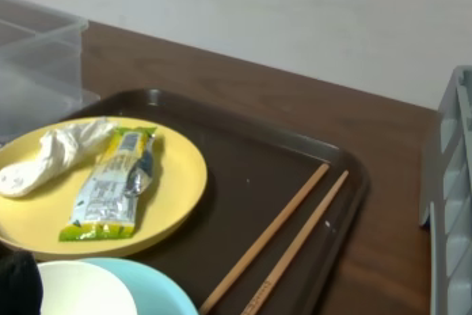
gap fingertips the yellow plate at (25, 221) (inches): 11.6
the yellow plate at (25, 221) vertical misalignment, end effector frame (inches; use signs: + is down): 5.2
